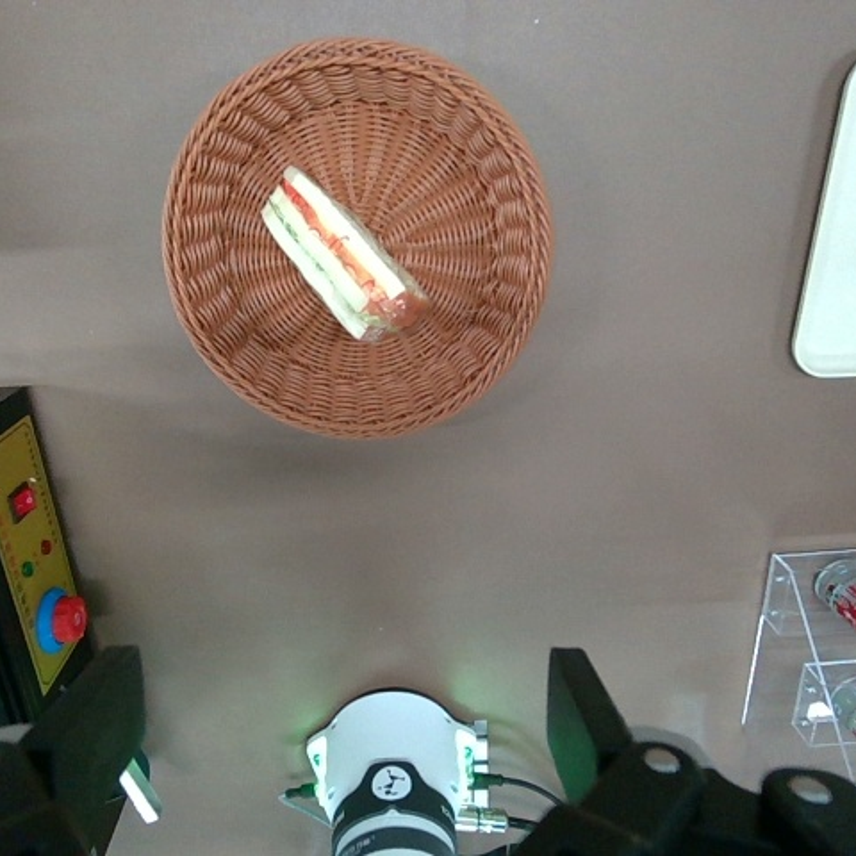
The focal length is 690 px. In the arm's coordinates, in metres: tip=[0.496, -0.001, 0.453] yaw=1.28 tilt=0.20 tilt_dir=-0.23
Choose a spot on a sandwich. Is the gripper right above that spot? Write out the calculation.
Sandwich: pixel (345, 259)
Where the gripper would land: (374, 339)
Error right in the picture: about -0.019 m
Error up in the picture: about 0.052 m
Picture right, in the arm's axes = (cos(yaw), sin(yaw)) = (cos(1.28), sin(1.28)) = (0.287, 0.958)
Picture up, in the arm's axes = (-sin(yaw), cos(yaw)) = (-0.958, 0.287)
Move = error right * picture right + error up * picture up = -0.019 * (0.287, 0.958) + 0.052 * (-0.958, 0.287) = (-0.055, -0.003) m
New position = tip + move = (0.496, -0.001) + (-0.055, -0.003) = (0.441, -0.004) m
Length of the move = sqrt((-0.055)^2 + (-0.003)^2) = 0.055 m
Lined up (within 0.02 m)? 0.055 >= 0.02, so no
